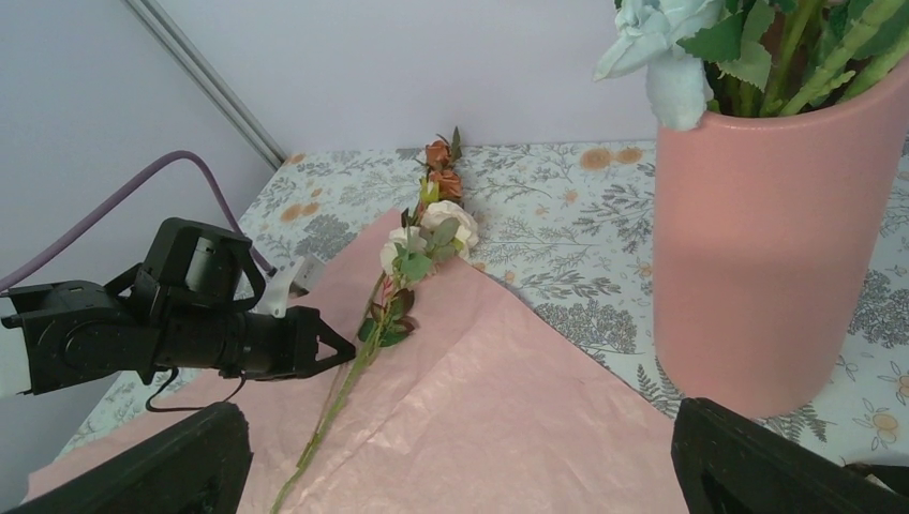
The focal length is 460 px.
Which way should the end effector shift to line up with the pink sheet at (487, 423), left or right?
right

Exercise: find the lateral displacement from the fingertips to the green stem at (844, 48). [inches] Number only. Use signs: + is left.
-4.6

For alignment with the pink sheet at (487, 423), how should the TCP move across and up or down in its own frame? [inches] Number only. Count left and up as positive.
[-0.8, -9.8]

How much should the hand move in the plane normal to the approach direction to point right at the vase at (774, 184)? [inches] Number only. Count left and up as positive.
[-4.9, 0.8]

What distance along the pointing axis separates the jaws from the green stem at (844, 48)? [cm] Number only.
8.8

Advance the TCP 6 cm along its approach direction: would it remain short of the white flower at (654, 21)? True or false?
True.

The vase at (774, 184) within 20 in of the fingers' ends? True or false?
True.

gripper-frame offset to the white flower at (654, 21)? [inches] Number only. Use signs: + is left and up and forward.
[-2.5, 3.1, 4.2]

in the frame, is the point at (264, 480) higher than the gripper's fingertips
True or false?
False.

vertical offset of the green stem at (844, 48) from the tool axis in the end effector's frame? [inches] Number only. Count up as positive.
2.8

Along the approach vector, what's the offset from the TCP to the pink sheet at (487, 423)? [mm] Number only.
250

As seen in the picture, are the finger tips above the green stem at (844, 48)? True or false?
False.

